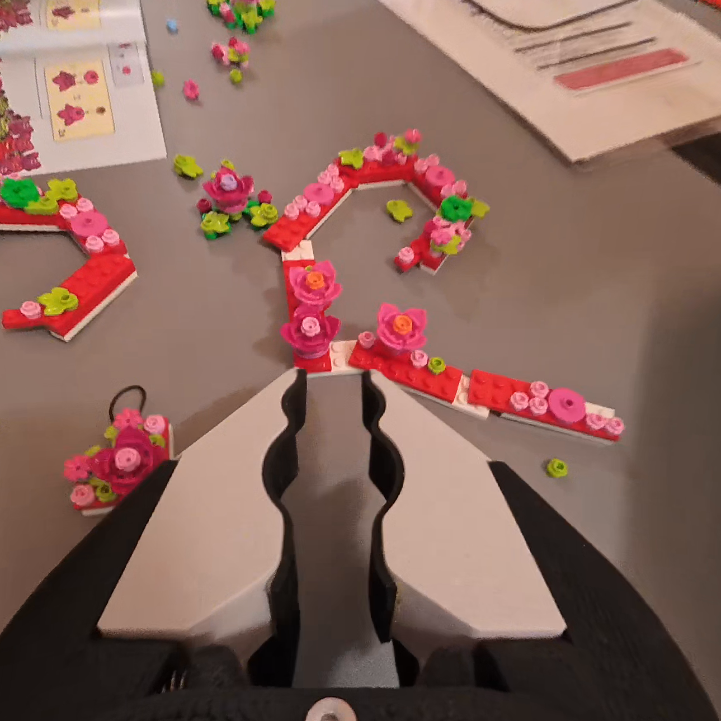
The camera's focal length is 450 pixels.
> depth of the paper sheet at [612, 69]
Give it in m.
0.365 m.
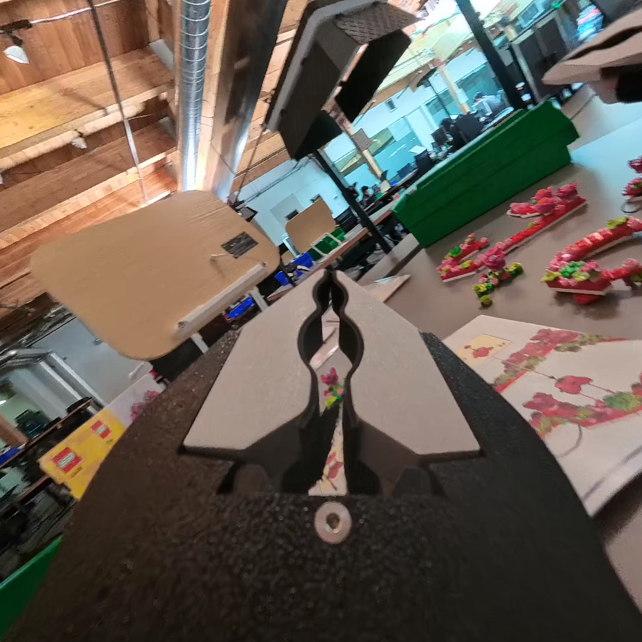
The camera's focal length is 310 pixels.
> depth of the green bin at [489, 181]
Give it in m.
0.512 m.
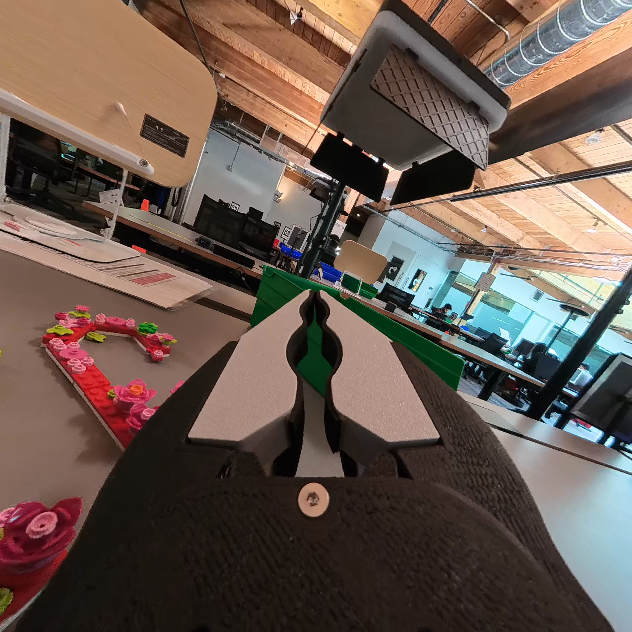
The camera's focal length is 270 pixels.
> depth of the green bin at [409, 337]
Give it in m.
0.457 m.
